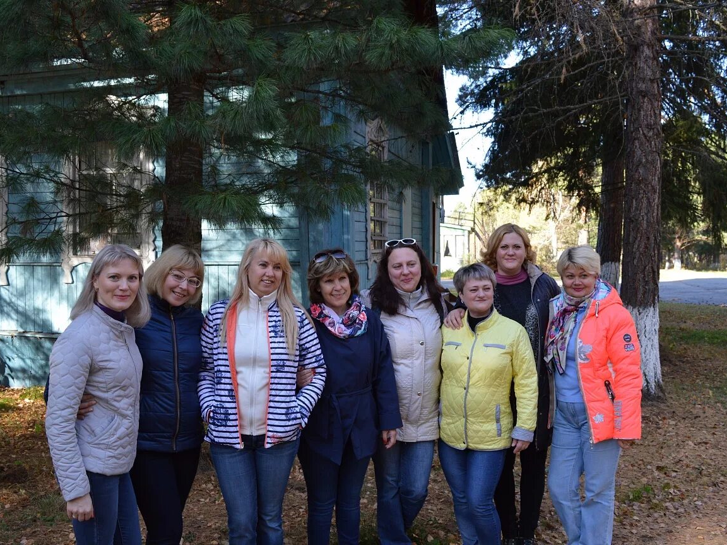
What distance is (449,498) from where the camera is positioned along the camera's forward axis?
191 inches

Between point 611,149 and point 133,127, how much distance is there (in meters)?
8.09

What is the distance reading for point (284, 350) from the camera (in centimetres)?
293

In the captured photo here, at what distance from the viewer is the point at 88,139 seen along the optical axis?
164 inches

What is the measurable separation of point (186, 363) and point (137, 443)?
413 mm

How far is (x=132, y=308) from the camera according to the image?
2.76 meters

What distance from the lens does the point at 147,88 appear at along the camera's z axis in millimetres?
4567

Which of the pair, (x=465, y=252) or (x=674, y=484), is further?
(x=465, y=252)

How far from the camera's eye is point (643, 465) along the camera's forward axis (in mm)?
5588

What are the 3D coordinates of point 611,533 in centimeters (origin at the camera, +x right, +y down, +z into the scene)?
(139, 146, 337)

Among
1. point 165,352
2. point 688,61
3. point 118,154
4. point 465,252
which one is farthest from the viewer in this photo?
point 465,252

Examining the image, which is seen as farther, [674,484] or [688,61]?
[688,61]

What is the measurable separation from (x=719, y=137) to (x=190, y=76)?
28.7 feet

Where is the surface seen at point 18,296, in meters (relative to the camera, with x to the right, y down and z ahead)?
(-4.97, 0.35, 8.73)

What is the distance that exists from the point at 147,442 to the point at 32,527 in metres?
2.35

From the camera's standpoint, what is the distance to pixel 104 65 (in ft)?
13.1

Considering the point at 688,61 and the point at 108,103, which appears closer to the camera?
the point at 108,103

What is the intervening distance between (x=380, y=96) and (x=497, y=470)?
3137 millimetres

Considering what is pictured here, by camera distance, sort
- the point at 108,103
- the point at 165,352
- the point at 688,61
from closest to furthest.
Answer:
the point at 165,352, the point at 108,103, the point at 688,61

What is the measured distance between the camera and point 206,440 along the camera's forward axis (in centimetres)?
289

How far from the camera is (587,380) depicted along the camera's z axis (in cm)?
327

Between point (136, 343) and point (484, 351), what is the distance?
5.80ft

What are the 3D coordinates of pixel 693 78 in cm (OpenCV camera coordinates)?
(516, -303, 942)
